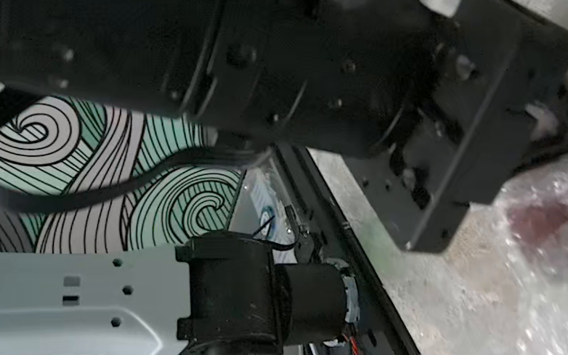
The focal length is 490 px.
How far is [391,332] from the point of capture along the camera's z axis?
358mm

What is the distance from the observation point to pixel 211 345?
340mm

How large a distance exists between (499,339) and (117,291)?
232 millimetres

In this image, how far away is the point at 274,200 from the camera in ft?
1.85

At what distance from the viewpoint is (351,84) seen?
0.415 ft

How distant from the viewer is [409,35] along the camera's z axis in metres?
0.13

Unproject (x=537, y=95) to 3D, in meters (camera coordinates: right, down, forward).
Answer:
(0.063, -0.019, 0.112)

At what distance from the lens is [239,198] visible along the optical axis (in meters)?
0.69

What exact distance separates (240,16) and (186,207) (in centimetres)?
60.3

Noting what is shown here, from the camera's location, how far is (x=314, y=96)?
0.411 feet

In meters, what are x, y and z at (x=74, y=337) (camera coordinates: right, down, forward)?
(-0.115, 0.085, 0.306)

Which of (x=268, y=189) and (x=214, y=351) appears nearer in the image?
(x=214, y=351)

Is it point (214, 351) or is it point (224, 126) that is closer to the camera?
point (224, 126)

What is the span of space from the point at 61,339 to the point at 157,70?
0.781 feet

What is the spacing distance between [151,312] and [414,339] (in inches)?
6.92

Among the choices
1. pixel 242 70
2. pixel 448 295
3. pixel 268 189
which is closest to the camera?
pixel 242 70

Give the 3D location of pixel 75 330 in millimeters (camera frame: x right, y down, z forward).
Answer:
(-114, 81, 304)

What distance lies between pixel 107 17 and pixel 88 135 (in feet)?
1.82

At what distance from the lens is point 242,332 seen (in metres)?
0.35

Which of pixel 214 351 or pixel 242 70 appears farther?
pixel 214 351

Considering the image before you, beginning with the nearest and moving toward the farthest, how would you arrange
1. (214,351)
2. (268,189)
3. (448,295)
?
(448,295) → (214,351) → (268,189)

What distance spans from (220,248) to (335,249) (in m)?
0.11

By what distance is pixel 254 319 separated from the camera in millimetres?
352
